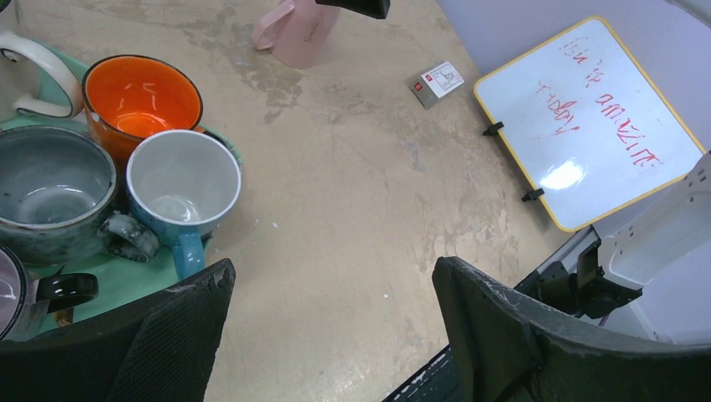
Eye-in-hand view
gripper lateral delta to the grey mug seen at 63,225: left 19 cm
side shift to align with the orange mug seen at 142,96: left 20 cm
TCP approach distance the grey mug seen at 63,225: 7 cm
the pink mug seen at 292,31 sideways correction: left 8 cm
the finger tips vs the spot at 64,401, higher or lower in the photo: higher
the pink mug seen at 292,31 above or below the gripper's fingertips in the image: above
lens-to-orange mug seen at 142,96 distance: 34 cm
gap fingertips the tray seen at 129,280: 26 cm
